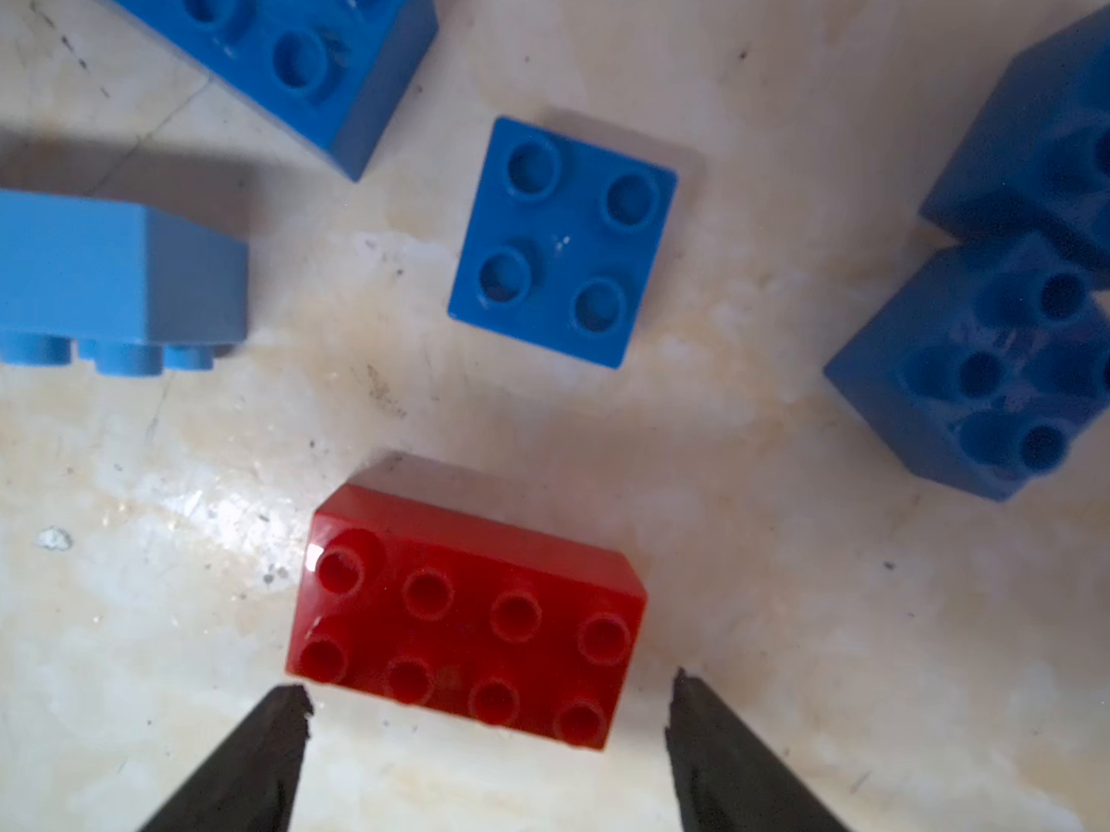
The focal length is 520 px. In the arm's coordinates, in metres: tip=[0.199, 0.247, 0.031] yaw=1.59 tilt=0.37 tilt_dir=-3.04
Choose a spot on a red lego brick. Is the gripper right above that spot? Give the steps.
Red lego brick: pixel (468, 616)
Where the gripper would land: (482, 727)
Error right in the picture ≈ -0.003 m
Error up in the picture ≈ 0.021 m
Picture right, in the arm's axes = (cos(yaw), sin(yaw)) = (cos(1.59), sin(1.59)) = (-0.019, 1.000)
Picture up, in the arm's axes = (-sin(yaw), cos(yaw)) = (-1.000, -0.019)
Move = error right × picture right + error up × picture up = -0.003 × (-0.019, 1.000) + 0.021 × (-1.000, -0.019) = (-0.021, -0.003) m
New position = tip + move = (0.199, 0.247) + (-0.021, -0.003) = (0.178, 0.244) m
Distance to move = √((-0.021)² + (-0.003)²) = 0.021 m
Lined up (within 0.02 m)? 0.021 ≥ 0.02, so no
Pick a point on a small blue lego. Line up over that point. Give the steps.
Small blue lego: pixel (571, 210)
Where the gripper would land: (482, 727)
Error right in the picture ≈ 0.015 m
Error up in the picture ≈ 0.086 m
Picture right, in the arm's axes = (cos(yaw), sin(yaw)) = (cos(1.59), sin(1.59)) = (-0.019, 1.000)
Picture up, in the arm's axes = (-sin(yaw), cos(yaw)) = (-1.000, -0.019)
Move = error right × picture right + error up × picture up = 0.015 × (-0.019, 1.000) + 0.086 × (-1.000, -0.019) = (-0.086, 0.013) m
New position = tip + move = (0.199, 0.247) + (-0.086, 0.013) = (0.113, 0.260) m
Distance to move = √((-0.086)² + 0.013²) = 0.087 m
Lined up before the move (within 0.02 m)? 0.087 ≥ 0.02, so no
